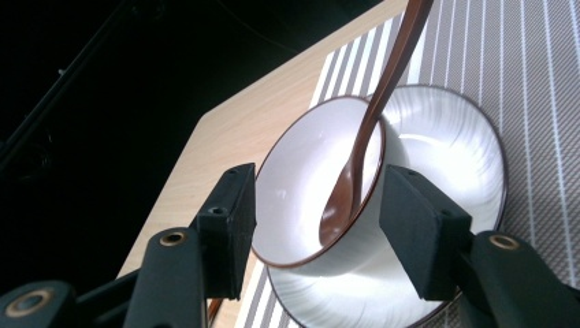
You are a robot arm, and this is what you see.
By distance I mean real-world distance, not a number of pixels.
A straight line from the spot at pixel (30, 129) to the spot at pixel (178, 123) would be 0.528 meters long.
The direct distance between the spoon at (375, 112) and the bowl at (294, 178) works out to 0.091 meters.
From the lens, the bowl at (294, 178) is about 0.227 meters away.
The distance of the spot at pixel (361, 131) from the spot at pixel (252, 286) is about 0.198 meters.
